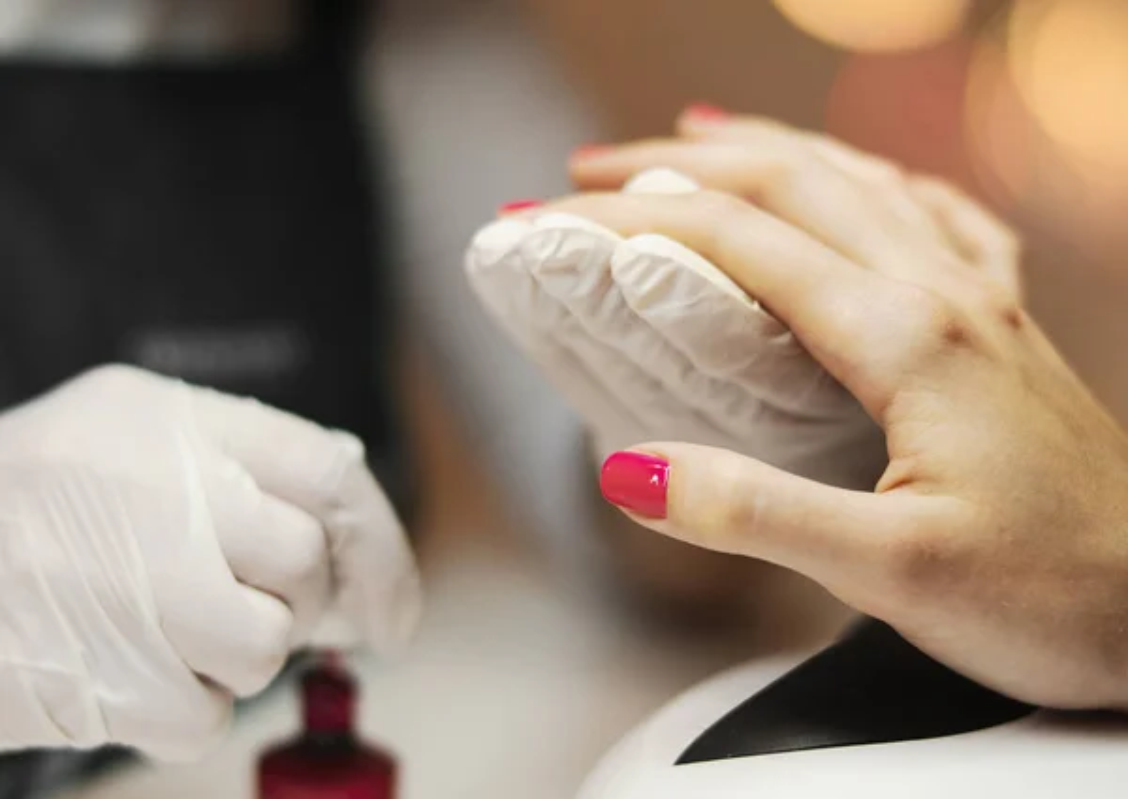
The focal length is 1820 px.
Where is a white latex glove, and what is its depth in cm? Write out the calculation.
Position in the image: (666, 346)
Edges: (474, 237), (880, 467)
Size in pixels = √((880 − 474)² + (467 − 237)²) = 467 px
True size ≈ 10.5 cm
Depth = focal length × true size / size in pixels = 1820 × 10.5 / 467 = 40.9 cm
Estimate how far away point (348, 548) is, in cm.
41.2
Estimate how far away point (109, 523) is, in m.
0.391
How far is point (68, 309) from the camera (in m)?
0.601
